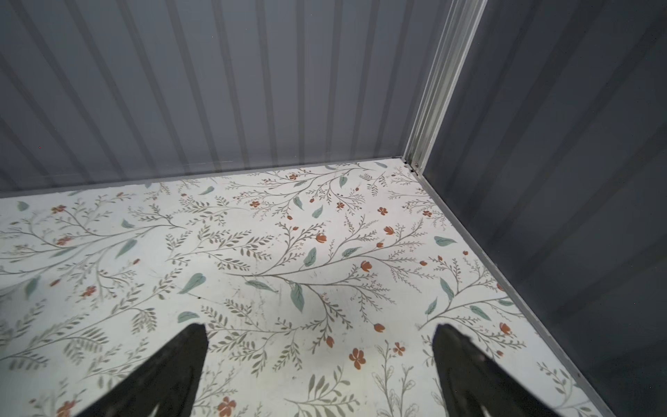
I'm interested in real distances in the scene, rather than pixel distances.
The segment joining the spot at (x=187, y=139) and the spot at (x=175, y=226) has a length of 0.159 m.
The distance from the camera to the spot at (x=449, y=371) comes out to 0.087 m.
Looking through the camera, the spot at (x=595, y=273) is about 0.254 m away.
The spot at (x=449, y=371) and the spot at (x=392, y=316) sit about 0.196 m from each other.
